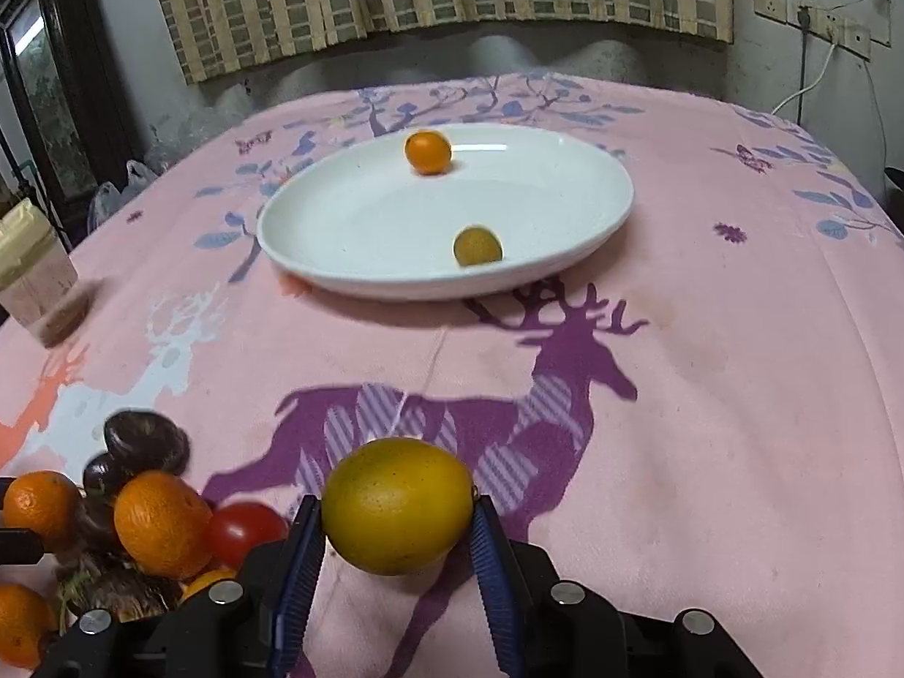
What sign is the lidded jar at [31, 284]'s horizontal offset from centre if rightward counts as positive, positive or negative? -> negative
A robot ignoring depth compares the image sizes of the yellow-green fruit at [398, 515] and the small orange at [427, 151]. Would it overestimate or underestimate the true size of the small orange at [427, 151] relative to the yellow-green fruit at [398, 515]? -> underestimate
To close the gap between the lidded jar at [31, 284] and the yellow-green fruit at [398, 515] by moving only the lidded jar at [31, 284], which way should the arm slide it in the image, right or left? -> right
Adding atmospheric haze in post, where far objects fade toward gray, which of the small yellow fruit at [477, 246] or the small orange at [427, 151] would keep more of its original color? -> the small yellow fruit
